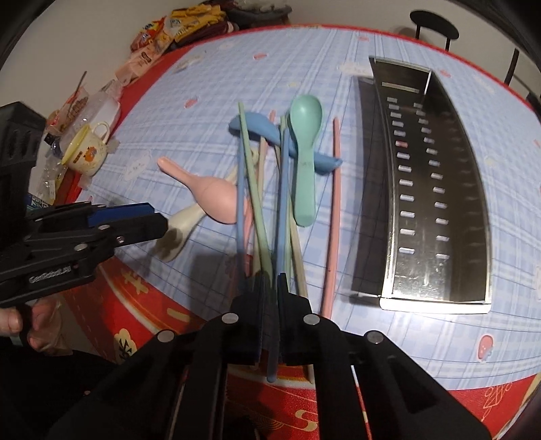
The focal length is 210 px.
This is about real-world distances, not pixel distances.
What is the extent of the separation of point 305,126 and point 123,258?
26.5 cm

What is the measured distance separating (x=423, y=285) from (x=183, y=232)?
0.217 meters

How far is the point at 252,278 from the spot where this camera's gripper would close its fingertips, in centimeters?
4.0

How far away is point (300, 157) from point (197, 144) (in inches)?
5.73

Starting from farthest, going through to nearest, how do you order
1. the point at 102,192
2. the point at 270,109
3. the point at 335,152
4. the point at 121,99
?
the point at 121,99 > the point at 102,192 > the point at 270,109 > the point at 335,152

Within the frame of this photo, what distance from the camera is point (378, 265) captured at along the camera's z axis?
145mm

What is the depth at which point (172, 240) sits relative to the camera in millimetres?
189

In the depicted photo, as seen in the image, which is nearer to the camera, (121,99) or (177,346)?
(177,346)

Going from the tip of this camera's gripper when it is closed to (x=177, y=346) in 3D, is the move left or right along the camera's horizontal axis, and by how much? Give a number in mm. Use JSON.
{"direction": "left", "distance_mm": 36}

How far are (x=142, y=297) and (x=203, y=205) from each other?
12.6 centimetres

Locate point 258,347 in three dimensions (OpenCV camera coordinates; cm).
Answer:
(-0.4, 4.7, 6.9)

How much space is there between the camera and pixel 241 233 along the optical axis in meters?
0.177

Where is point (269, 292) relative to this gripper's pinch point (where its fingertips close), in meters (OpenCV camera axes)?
(-0.001, 0.016, 0.028)

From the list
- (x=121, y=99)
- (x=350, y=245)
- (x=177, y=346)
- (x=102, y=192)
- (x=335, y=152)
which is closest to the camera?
(x=177, y=346)

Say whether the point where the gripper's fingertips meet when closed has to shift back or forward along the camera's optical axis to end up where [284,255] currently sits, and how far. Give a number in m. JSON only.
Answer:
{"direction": "forward", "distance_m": 0.029}

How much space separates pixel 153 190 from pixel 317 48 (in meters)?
0.368

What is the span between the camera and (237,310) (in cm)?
8.7

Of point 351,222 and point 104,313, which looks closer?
point 351,222

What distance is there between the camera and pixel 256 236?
175 millimetres

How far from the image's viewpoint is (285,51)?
0.947ft

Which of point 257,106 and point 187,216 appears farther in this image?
point 257,106

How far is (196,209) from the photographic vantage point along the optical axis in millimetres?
192

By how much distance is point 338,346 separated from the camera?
2.46 inches

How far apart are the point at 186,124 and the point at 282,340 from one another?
304 mm

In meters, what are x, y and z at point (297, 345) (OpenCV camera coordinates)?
(0.011, 0.045, 0.069)

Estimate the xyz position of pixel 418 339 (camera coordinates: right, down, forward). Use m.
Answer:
(0.119, 0.091, 0.115)

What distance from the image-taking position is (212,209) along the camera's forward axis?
18.4 centimetres
